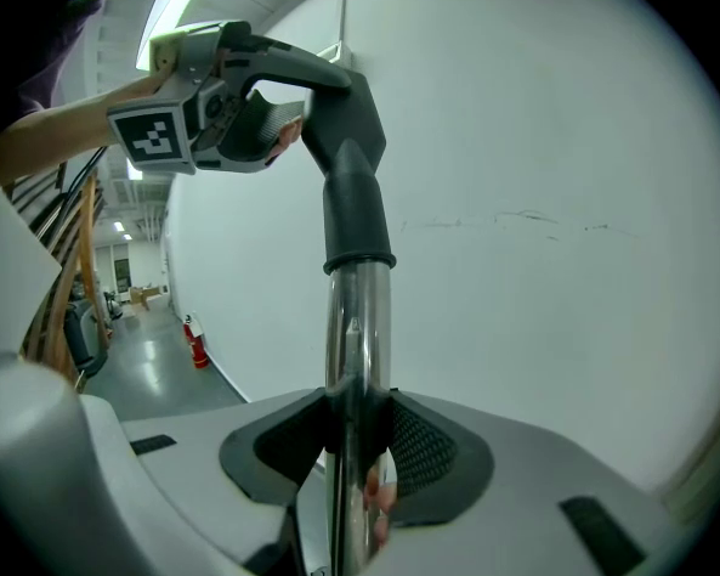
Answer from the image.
Input: Which sits closer to the camera, point (482, 202) or point (363, 266), in this frame? Tell me briefly.
Output: Point (363, 266), I think.
Input: What distance separates the chrome wand located at (356, 345) from the camera? Tell me briefly.
Output: 90 mm from the camera.
Input: Work out how far point (345, 353) is from the camera's viewpoint. Tell me briefly.
Output: Looks like 90 mm.
